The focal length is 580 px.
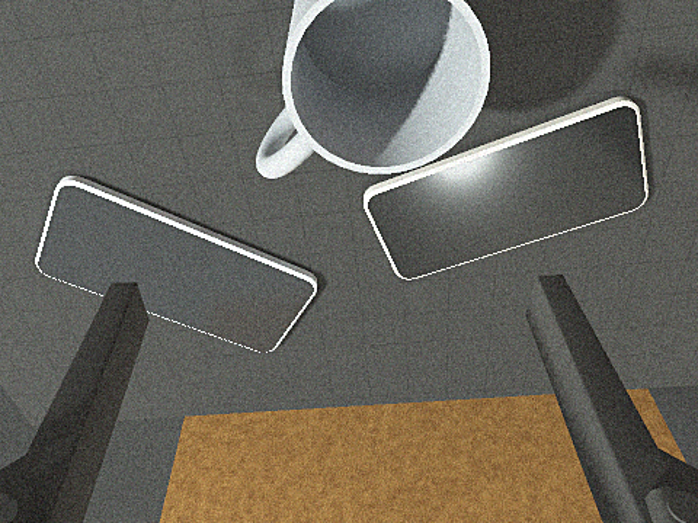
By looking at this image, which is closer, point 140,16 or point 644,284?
point 140,16

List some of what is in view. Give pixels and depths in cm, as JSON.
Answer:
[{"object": "mug", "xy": [377, 84], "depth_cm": 28.0}, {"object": "phone", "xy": [512, 191], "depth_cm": 31.5}]

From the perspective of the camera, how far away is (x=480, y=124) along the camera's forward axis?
299 mm

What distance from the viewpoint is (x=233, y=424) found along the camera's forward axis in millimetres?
833

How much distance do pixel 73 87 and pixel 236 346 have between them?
0.651 ft

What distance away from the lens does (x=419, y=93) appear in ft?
0.866

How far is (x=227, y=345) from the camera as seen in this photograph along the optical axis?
40.1 centimetres

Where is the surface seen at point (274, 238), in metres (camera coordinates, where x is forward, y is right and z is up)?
(0.343, -0.045, 0.013)

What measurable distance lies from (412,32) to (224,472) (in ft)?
2.205

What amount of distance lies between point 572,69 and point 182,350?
0.300m

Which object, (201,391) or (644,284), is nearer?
(644,284)

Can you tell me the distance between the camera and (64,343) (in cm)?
39.7

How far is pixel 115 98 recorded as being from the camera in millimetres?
284

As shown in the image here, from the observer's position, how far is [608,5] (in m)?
0.264

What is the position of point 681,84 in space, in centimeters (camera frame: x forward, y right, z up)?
(28.8, 16.1, 8.6)

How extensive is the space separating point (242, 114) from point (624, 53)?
186mm

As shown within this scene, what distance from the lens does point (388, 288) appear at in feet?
1.213
